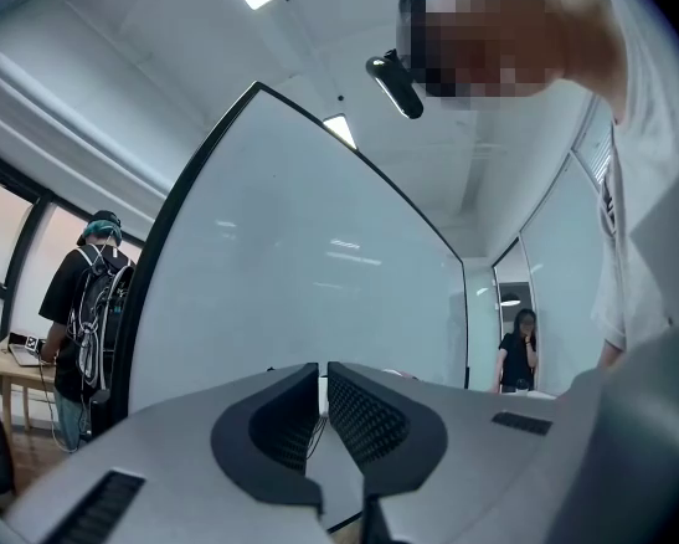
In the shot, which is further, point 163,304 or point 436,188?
point 436,188

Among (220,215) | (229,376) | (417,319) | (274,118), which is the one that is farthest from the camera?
(417,319)

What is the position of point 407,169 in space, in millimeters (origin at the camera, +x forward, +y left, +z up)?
(2249, -911, 1339)

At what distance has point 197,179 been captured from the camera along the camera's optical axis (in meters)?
0.187

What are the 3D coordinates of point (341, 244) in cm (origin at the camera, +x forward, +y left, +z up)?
(34.2, -0.5, 5.1)

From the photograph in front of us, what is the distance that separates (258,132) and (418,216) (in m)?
0.569

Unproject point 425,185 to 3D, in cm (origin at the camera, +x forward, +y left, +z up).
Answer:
(246.3, -123.6, 122.7)

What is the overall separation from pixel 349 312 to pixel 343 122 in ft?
5.110

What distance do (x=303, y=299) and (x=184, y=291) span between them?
0.156 m

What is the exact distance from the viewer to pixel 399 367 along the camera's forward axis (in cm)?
40.5

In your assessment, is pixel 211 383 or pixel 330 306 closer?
pixel 211 383

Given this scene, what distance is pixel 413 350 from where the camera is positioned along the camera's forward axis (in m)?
0.462

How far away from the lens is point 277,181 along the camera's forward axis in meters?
0.270

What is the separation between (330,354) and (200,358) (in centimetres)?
18.7

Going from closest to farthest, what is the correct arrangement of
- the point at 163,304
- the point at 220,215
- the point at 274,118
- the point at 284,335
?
the point at 163,304, the point at 220,215, the point at 284,335, the point at 274,118

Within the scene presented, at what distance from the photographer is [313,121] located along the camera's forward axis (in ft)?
1.186

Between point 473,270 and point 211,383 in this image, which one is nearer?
point 211,383

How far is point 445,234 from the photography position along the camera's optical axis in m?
2.959

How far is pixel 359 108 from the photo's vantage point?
62.10 inches

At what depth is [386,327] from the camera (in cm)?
39.3

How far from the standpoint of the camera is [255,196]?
240 millimetres

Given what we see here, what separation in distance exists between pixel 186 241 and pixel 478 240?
11.630ft

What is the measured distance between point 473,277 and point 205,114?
3962mm
